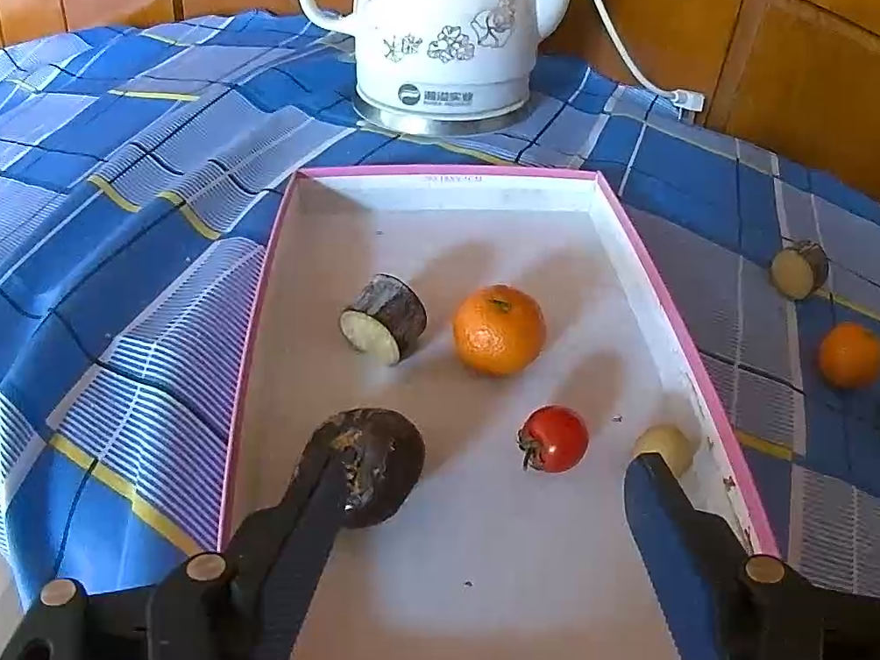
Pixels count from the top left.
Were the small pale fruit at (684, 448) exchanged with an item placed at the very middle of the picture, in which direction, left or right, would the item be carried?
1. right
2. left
1. right
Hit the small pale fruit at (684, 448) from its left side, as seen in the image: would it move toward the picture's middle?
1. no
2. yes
1. no
